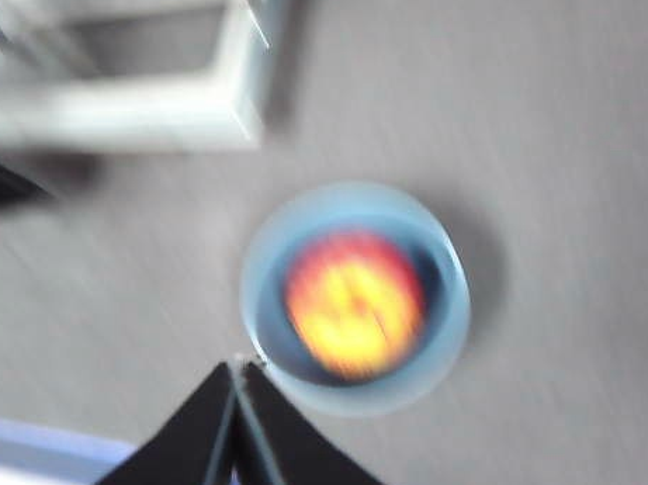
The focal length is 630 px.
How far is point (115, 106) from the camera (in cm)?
50.4
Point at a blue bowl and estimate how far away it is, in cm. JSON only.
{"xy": [385, 211], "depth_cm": 36.1}
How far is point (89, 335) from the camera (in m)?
0.47
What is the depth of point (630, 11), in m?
0.39
